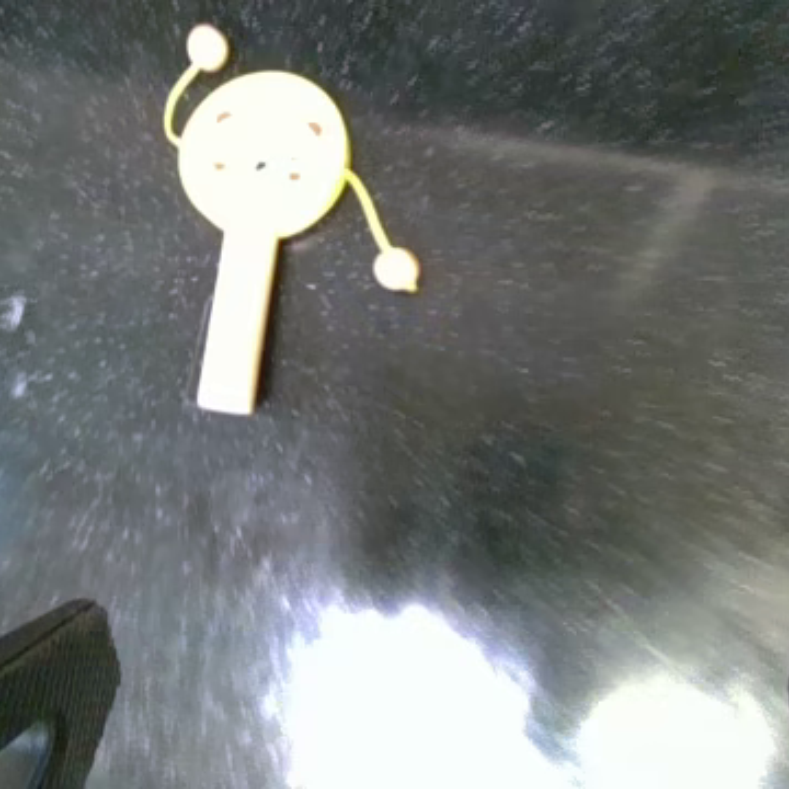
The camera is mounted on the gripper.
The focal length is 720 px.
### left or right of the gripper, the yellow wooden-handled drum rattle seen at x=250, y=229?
left

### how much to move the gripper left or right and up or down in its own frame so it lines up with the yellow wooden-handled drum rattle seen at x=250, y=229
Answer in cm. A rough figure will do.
left by 6; up by 2

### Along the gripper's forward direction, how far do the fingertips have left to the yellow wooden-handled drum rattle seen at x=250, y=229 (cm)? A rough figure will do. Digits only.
12

